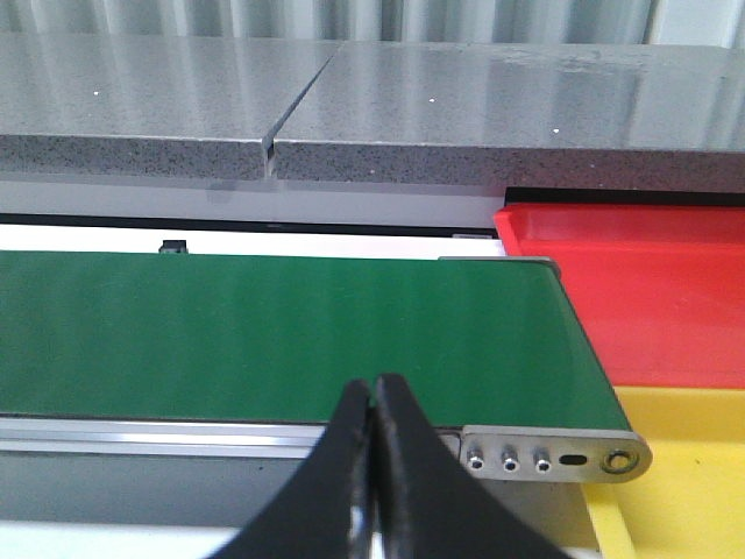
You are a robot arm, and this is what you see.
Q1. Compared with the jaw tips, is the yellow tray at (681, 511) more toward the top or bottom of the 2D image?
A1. Bottom.

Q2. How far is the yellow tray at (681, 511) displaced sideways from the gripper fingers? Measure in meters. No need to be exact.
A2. 0.15 meters right.

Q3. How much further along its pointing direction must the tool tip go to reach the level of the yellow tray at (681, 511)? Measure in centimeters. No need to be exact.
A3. 13 centimeters.

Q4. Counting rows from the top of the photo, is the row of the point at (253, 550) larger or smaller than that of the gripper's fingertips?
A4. Larger.

